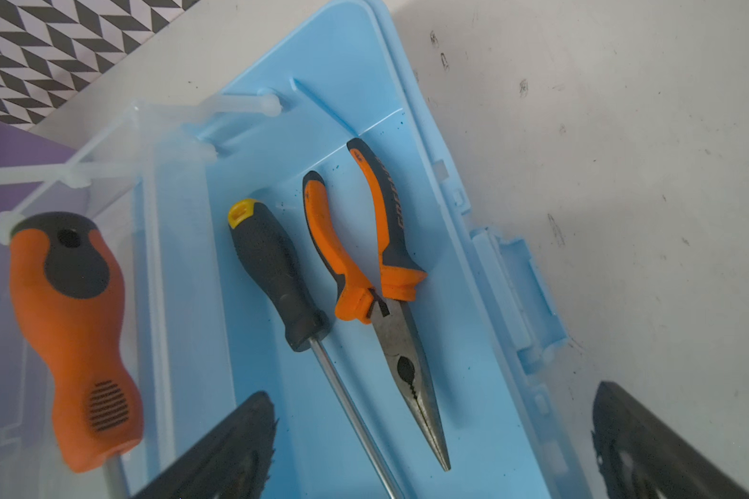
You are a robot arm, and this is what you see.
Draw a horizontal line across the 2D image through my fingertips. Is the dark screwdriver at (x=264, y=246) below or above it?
above
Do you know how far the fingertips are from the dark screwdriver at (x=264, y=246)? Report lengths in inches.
roughly 5.4 inches
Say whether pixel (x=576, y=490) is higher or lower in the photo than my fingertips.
lower
